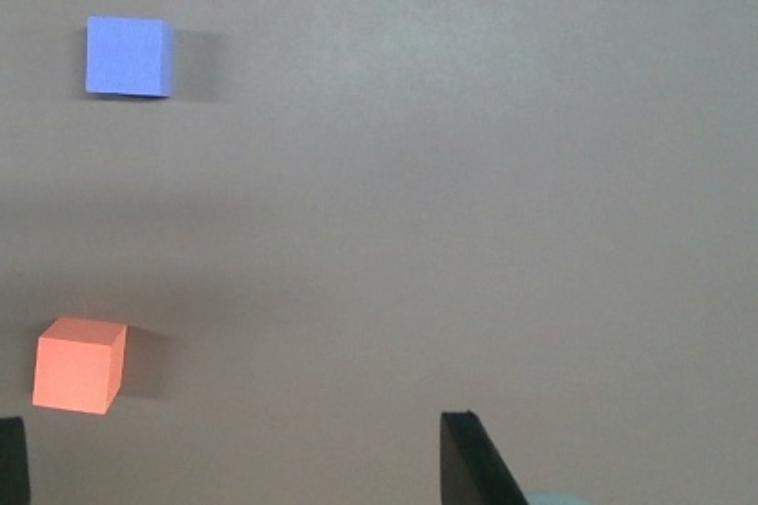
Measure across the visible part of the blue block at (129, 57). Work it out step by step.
True size ≈ 6.0 cm
Endpoints: (128, 95), (131, 19)
Apparent size = sqrt((131 - 128)^2 + (95 - 19)^2) = 76 px
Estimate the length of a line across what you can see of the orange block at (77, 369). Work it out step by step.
True size ≈ 7.4 cm
Endpoints: (73, 408), (84, 320)
Apparent size = sqrt((84 - 73)^2 + (408 - 320)^2) = 89 px
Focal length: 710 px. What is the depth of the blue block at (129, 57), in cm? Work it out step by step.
Depth = focal length * true size / apparent size = 710 * 6.0 / 76 = 56.1 cm
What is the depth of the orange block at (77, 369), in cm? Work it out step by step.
Depth = focal length * true size / apparent size = 710 * 7.4 / 89 = 59.0 cm
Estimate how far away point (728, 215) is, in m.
0.620
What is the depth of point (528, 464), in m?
0.646
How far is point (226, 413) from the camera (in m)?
0.645
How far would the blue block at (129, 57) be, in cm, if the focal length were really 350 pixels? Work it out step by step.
Depth = focal length * true size / apparent size = 350 * 6.0 / 76 = 27.6 cm
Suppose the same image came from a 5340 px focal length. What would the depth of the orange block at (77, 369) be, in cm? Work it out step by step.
Depth = focal length * true size / apparent size = 5340 * 7.4 / 89 = 444.0 cm
